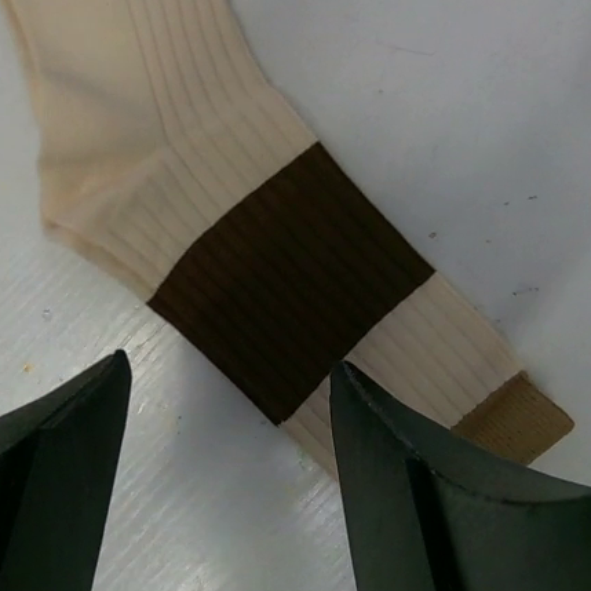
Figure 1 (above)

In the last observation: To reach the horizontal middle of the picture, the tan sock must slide right.
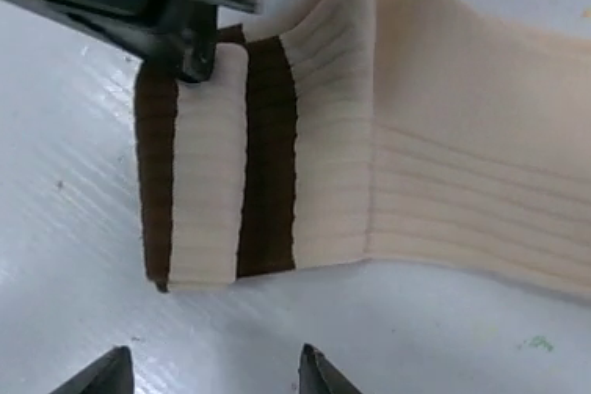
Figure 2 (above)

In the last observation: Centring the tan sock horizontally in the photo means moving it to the left.
